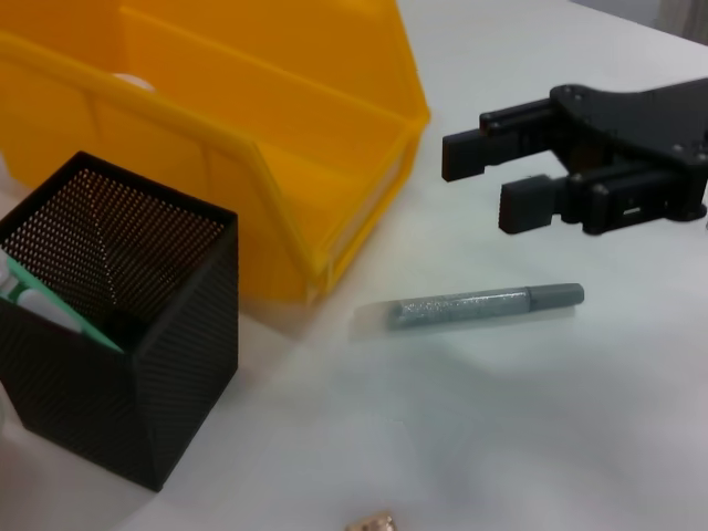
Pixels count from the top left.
**Between the bin at pixel (278,111) and the spot at pixel (273,333), how far is it? In centimetres, please. Round it.**
Just about 15 centimeters.

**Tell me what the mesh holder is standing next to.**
The mesh holder is standing next to a large plastic bin.

**Between the spot at pixel (611,320) and the spot at pixel (49,334), what's the distance? In centimetres, please. Round it.**
About 29 centimeters apart.

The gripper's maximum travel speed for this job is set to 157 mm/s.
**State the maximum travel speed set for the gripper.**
The maximum travel speed is 157 mm/s.

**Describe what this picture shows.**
A black robotic gripper is over a white surface with a grey marker-like stick, a black mesh holder and a large yellow-orange plastic bin.

**Is the spot at pixel (528,443) nearer the camera than the spot at pixel (156,198) is? (Y/N)**
N

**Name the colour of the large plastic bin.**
The large plastic bin is yellow-orange.

